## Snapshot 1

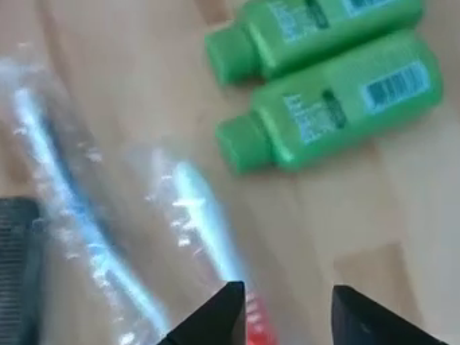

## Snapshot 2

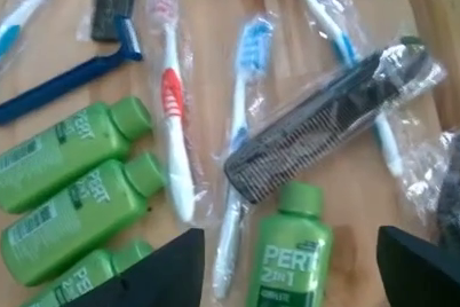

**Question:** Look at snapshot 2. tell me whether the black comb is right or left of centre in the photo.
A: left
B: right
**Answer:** B

